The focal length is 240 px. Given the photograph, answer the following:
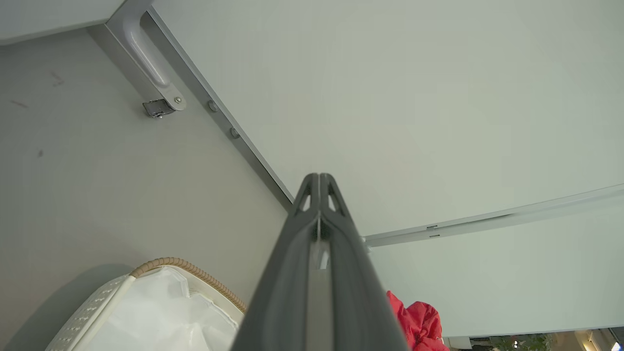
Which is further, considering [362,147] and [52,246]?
[362,147]

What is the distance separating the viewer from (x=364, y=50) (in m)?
0.516

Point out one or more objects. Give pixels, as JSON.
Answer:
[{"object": "basket", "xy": [121, 302]}]

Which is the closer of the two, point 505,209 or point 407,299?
point 505,209

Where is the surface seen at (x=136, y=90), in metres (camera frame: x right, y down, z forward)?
(-0.402, -0.173, 0.524)

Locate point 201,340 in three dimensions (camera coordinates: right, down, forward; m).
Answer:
(-0.211, 0.329, 0.429)

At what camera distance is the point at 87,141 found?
16.29 inches

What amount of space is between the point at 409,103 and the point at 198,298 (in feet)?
1.967

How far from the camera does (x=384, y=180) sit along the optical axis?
2.362 feet

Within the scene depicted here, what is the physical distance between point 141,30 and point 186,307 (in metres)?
0.522

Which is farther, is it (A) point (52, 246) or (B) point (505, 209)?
(B) point (505, 209)

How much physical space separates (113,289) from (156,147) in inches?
12.73

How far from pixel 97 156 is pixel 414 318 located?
2.612ft

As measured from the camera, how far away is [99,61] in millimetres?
469

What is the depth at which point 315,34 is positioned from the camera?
51.3 cm

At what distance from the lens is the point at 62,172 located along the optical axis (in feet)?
1.206

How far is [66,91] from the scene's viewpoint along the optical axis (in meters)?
0.403

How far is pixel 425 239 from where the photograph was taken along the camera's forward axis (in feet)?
2.781
